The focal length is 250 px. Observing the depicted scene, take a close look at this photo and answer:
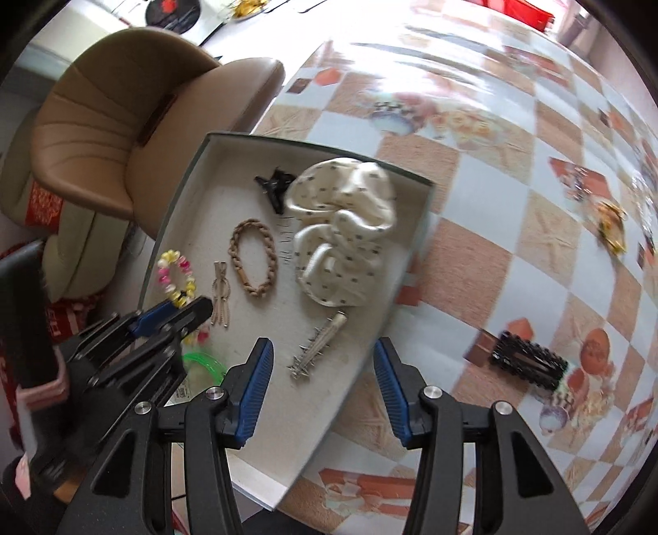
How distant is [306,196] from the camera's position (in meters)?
0.162

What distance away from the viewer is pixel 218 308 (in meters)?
0.210

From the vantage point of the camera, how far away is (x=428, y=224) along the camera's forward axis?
0.570ft

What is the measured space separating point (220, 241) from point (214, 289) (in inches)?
1.74

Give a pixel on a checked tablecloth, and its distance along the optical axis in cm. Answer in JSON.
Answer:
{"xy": [473, 255], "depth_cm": 16.2}

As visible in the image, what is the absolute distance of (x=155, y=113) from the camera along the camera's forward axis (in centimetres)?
47.4

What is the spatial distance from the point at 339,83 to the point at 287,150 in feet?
0.363

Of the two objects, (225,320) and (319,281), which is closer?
(319,281)

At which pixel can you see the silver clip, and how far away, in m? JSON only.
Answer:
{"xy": [319, 346], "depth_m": 0.184}

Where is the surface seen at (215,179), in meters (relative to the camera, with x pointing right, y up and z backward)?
(-0.109, 0.104, -0.227)

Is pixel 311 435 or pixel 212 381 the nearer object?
pixel 311 435

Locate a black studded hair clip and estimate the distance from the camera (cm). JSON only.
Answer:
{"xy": [529, 360], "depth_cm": 13.7}

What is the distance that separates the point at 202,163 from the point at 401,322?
0.229 metres

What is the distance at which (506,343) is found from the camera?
14.7 cm

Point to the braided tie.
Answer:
(253, 257)

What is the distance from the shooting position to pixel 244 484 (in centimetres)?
17.1

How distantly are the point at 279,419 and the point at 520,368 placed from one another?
0.199 metres

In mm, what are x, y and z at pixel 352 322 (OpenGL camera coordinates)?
(22, -29, -180)

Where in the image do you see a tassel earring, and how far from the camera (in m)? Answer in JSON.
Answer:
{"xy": [220, 296], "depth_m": 0.210}

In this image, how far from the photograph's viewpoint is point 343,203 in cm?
14.4

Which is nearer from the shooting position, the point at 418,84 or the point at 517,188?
the point at 517,188

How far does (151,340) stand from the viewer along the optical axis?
125 mm
